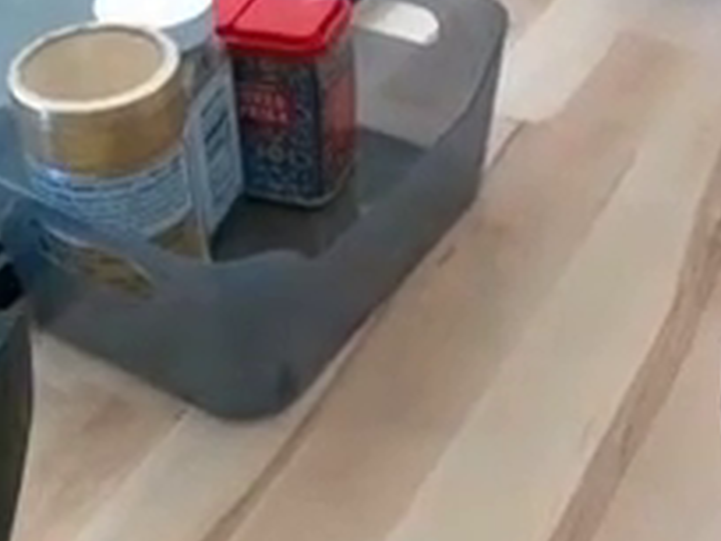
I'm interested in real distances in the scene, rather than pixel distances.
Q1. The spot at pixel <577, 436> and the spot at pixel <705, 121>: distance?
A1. 6.0 inches.

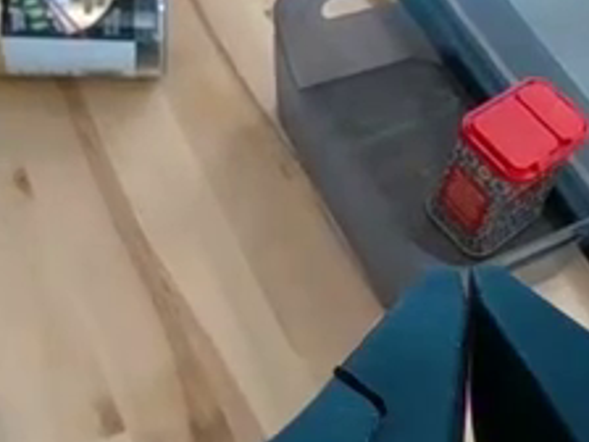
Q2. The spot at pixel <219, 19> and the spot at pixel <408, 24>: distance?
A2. 4.9 inches.

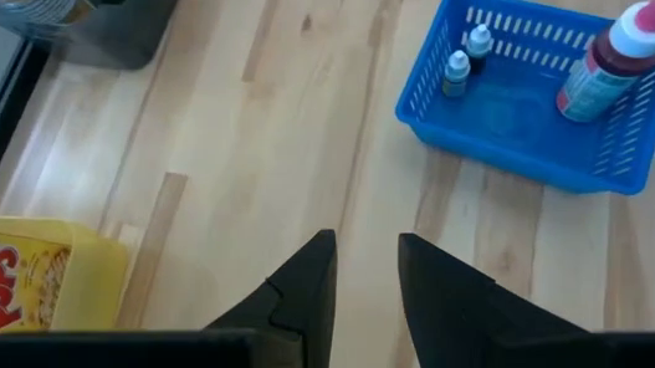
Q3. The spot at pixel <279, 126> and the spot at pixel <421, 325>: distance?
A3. 11.2 inches.

